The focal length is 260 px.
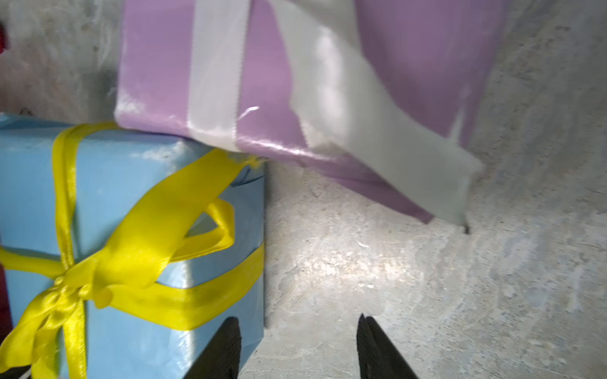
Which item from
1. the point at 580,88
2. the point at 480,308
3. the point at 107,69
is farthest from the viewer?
the point at 107,69

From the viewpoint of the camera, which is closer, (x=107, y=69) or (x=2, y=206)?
(x=2, y=206)

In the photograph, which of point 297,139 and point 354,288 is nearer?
point 297,139

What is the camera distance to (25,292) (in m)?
0.15

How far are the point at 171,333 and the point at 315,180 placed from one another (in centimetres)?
11.1

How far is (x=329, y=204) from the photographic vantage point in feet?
0.56

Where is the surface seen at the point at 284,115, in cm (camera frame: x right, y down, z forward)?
(-0.7, -2.4, 9.0)

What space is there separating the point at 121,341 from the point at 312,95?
0.489 feet

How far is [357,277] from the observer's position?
6.89 inches

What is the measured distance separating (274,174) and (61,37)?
0.22m

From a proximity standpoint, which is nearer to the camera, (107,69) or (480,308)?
(480,308)

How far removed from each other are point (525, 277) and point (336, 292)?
109mm

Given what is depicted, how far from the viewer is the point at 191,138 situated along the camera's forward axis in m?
0.11

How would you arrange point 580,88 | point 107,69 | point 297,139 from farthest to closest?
point 107,69 > point 580,88 > point 297,139

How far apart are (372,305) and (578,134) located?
14.2 cm

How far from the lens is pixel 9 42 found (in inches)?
8.66

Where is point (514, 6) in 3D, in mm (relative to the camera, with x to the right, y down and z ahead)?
(108, -89, 136)

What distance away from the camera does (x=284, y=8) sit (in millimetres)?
73

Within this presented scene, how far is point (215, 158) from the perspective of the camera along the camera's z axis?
107 mm

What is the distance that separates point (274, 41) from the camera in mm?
88

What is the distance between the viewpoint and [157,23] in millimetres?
97

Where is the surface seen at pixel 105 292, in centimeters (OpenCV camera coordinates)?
(-9.1, 4.4, 11.4)
